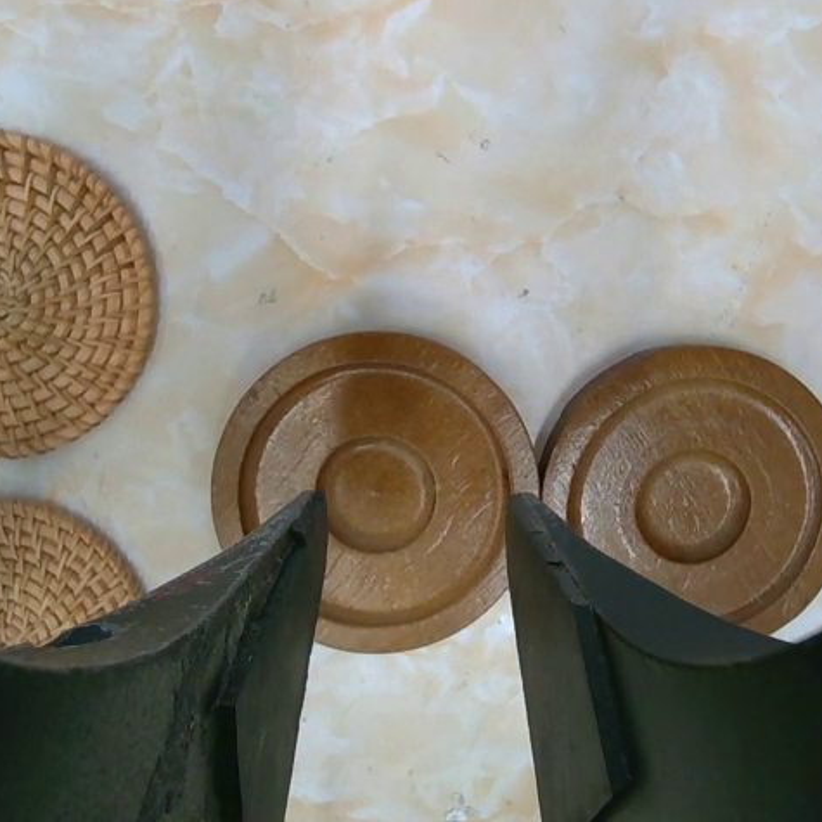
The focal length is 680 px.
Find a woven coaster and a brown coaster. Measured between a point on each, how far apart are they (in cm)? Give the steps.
Woven coaster: at (19, 286), depth ≈ 22.0 cm
Brown coaster: at (388, 423), depth ≈ 22.9 cm
Difference across the image ≈ 12.8 cm
Depth difference = 22.9 - 22.0 = 0.9 cm
Total distance = √(difference across the image² + depth difference²) = √(12.8² + 0.9²) = 12.8 cm
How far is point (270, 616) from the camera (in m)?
0.098
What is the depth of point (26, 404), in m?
0.224
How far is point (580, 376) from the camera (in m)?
0.236
